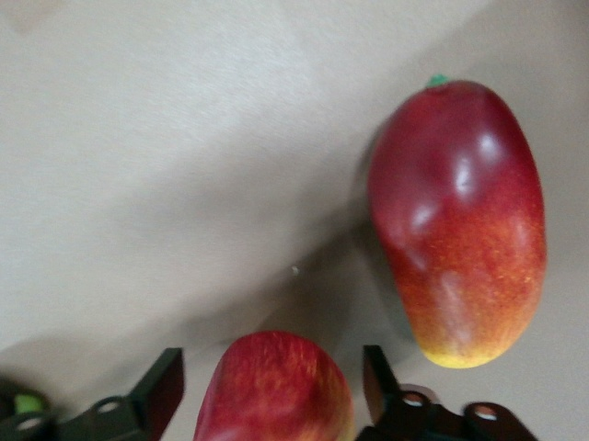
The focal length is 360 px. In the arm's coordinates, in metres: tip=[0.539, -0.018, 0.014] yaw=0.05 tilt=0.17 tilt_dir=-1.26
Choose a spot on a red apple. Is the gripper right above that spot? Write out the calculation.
Red apple: at (277, 390)
Going straight down, the gripper lands at: (274, 359)
Error right in the picture ≈ 0.001 m
Error up in the picture ≈ 0.010 m, ignoring height (the point only appears below the landing spot because of the viewpoint)
Picture right, in the arm's axes = (cos(yaw), sin(yaw)) = (cos(0.05), sin(0.05)) = (0.999, 0.050)
Picture up, in the arm's axes = (-sin(yaw), cos(yaw)) = (-0.050, 0.999)
Move = error right × picture right + error up × picture up = 0.001 × (0.999, 0.050) + 0.010 × (-0.050, 0.999) = (0.000, 0.010) m
Goal = tip + move = (0.539, -0.018) + (0.000, 0.010) = (0.539, -0.008) m
Length of the move = √(0.000² + 0.010²) = 0.010 m
Lined up (within 0.02 m)? 0.010 < 0.02, so yes
